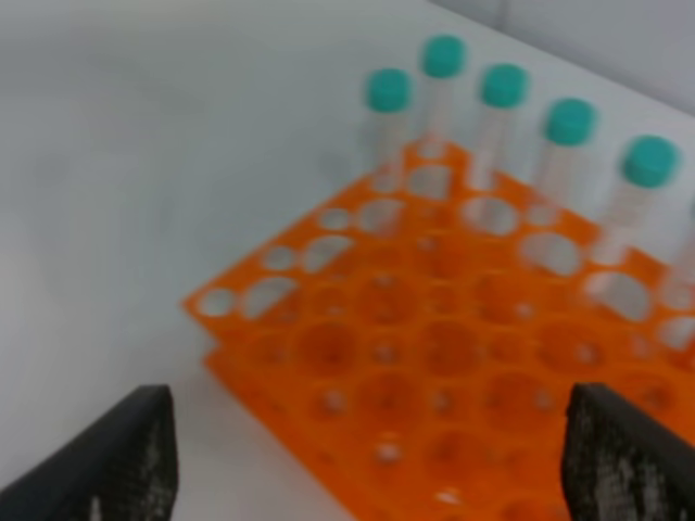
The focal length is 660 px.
**Is the surface at (381, 313) more remote from the camera than the surface at (75, 41)?**
no

**I'd like the distance from the camera to the surface at (485, 24). Report lengths in centimetres. Just the number.**
55.4

**Camera-wise, the surface at (297, 93) or the surface at (348, 206), which is closer?**
surface at (348, 206)

